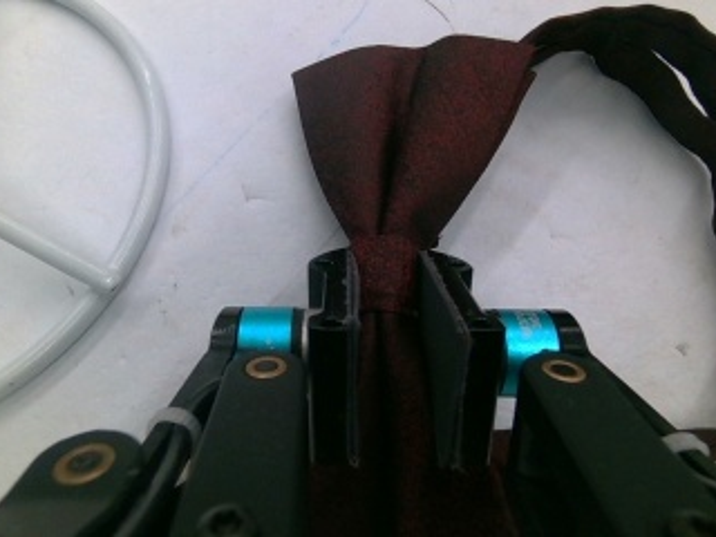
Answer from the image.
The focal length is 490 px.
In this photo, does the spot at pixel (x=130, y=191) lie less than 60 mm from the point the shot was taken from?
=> No
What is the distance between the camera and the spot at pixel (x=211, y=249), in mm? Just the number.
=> 119
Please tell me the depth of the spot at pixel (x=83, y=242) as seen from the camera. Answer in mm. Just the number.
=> 118
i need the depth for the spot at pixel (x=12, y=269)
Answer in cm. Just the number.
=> 11.6
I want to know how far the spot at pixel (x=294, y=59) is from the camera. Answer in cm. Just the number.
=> 13.8
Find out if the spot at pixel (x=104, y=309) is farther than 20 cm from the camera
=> No
